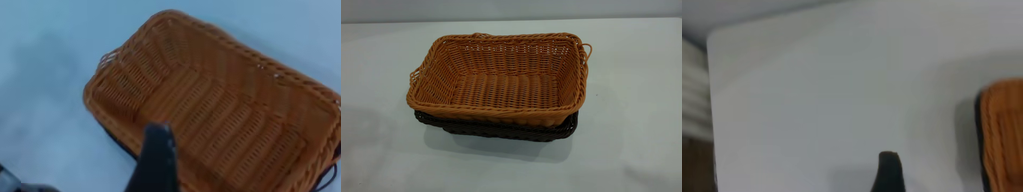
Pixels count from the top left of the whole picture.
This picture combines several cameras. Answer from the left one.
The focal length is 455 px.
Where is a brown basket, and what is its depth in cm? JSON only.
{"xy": [229, 109], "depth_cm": 64.9}
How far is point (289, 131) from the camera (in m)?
0.605
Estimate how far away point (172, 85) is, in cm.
70.3
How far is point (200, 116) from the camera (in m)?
0.658
